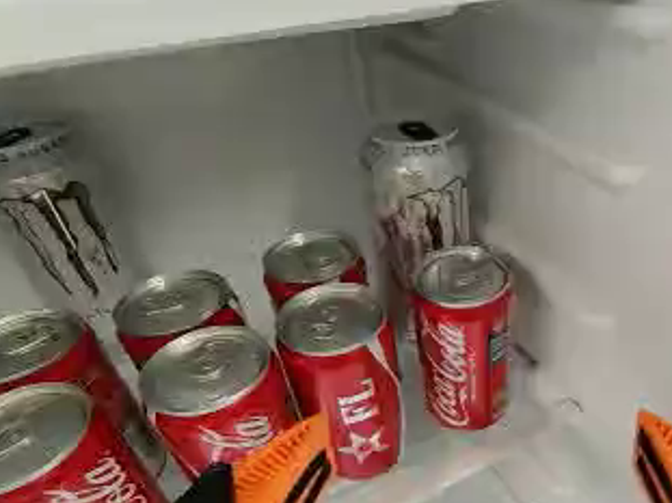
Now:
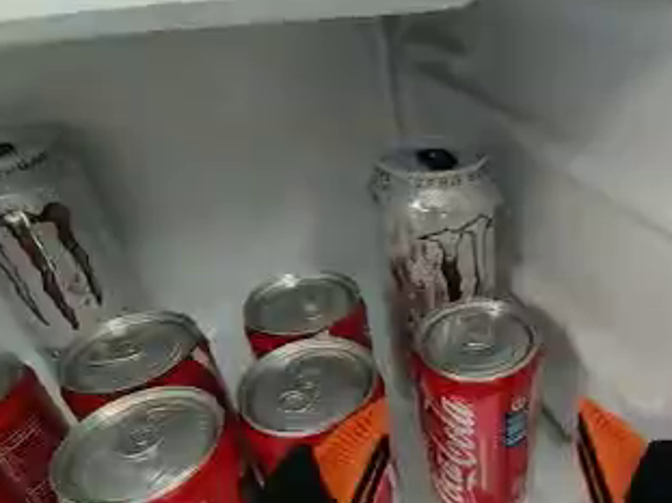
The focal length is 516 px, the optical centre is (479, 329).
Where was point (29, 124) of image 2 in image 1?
[39, 111]
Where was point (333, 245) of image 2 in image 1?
[315, 204]
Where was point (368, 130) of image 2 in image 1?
[342, 104]
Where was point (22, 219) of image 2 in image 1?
[43, 196]
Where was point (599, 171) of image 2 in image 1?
[552, 137]
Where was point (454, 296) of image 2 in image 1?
[437, 244]
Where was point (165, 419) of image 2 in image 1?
[223, 350]
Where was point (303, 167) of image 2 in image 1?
[285, 140]
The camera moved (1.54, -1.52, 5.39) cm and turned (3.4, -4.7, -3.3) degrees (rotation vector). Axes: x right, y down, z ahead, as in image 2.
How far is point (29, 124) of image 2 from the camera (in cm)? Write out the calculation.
Same point in image 1: (39, 111)
Lens distortion: too large to triangulate
Estimated depth ≈ 28.8 cm
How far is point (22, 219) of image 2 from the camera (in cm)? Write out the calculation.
Same point in image 1: (43, 196)
Lens distortion: too large to triangulate
Estimated depth ≈ 25.6 cm
